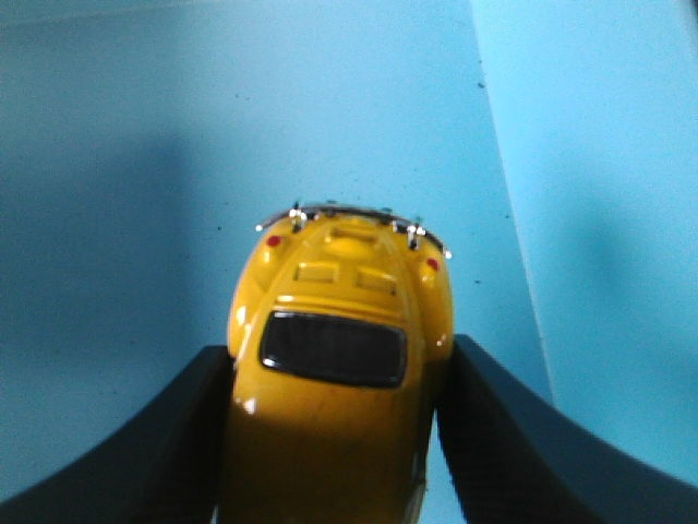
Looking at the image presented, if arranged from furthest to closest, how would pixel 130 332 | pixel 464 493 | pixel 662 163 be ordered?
pixel 130 332
pixel 662 163
pixel 464 493

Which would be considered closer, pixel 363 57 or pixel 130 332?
pixel 130 332

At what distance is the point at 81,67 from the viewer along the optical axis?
227mm

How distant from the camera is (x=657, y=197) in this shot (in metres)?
0.127

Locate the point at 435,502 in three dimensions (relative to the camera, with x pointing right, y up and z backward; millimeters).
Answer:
(31, -95, -194)

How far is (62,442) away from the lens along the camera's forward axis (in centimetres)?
19.7

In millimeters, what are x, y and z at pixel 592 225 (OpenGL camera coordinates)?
(71, 4, -157)

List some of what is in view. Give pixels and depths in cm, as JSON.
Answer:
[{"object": "yellow beetle", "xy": [333, 361], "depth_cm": 9.0}]

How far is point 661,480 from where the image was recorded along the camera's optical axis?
6.4 cm

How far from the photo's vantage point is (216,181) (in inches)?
8.59

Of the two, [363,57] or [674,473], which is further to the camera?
[363,57]

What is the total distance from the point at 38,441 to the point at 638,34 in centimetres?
22.9

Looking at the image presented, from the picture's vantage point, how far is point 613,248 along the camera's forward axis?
14.8 cm

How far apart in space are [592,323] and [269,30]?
6.80 inches

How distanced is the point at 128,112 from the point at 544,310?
0.603ft

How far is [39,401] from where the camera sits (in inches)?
7.87

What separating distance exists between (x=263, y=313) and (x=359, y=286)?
1.8 centimetres

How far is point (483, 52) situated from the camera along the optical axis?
0.731 feet
